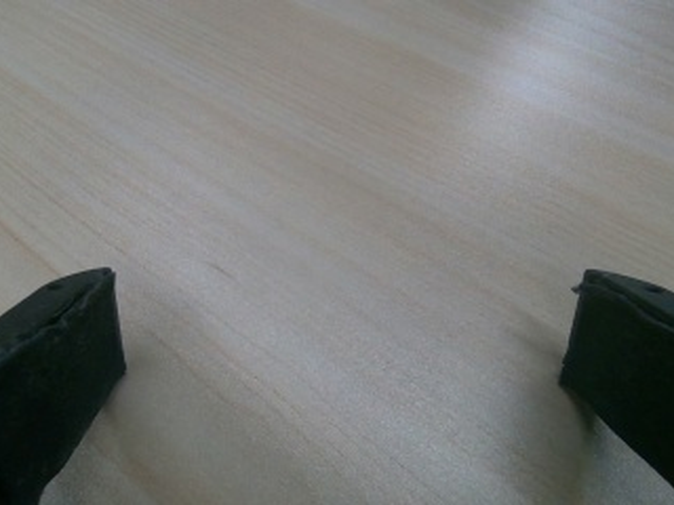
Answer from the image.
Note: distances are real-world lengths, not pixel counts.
> Could you work out the distance between pixel x=546, y=253 and pixel x=89, y=318? Round it.
About 10 cm
> Could you work out the distance between pixel x=449, y=322 and pixel x=36, y=299? Round it.
About 8 cm
> Could you work out the distance between pixel x=375, y=409 and pixel x=373, y=257? Round it.
About 4 cm
